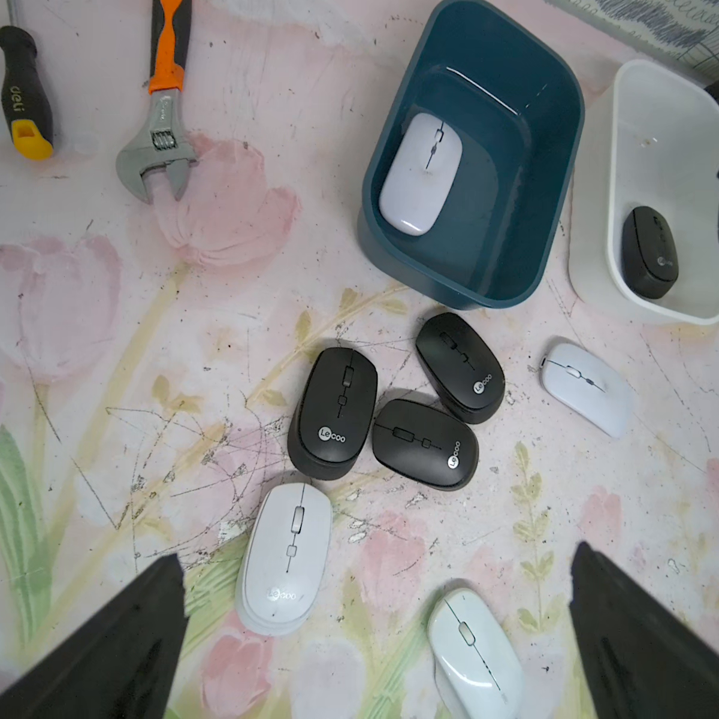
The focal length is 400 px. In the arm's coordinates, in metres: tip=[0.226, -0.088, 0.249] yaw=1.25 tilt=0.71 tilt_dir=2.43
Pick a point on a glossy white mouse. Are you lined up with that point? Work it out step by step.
Glossy white mouse: pixel (577, 378)
Spot straight below the gripper: (285, 473)
Offset right in the picture ≈ 0.268 m
Offset up in the picture ≈ 0.075 m
Picture right, in the arm's axes = (cos(yaw), sin(yaw)) = (cos(1.25), sin(1.25)) = (0.315, 0.949)
Picture up, in the arm's axes = (-sin(yaw), cos(yaw)) = (-0.949, 0.315)
Move = offset right × picture right + offset up × picture up = 0.268 × (0.315, 0.949) + 0.075 × (-0.949, 0.315) = (0.013, 0.278) m
Target = tip + move = (0.226, -0.088) + (0.013, 0.278) = (0.239, 0.190) m
Distance to move = √(0.013² + 0.278²) = 0.278 m
Lined up (within 0.02 m)? 0.278 ≥ 0.02, so no
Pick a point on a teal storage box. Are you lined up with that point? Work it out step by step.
Teal storage box: pixel (486, 78)
Spot straight below the gripper: (285, 473)
Offset right in the picture ≈ 0.180 m
Offset up in the picture ≈ 0.355 m
Picture right, in the arm's axes = (cos(yaw), sin(yaw)) = (cos(1.25), sin(1.25)) = (0.315, 0.949)
Picture up, in the arm's axes = (-sin(yaw), cos(yaw)) = (-0.949, 0.315)
Move = offset right × picture right + offset up × picture up = 0.180 × (0.315, 0.949) + 0.355 × (-0.949, 0.315) = (-0.280, 0.283) m
Target = tip + move = (0.226, -0.088) + (-0.280, 0.283) = (-0.054, 0.195) m
Distance to move = √((-0.280)² + 0.283²) = 0.398 m
Lined up (within 0.02 m)? 0.398 ≥ 0.02, so no
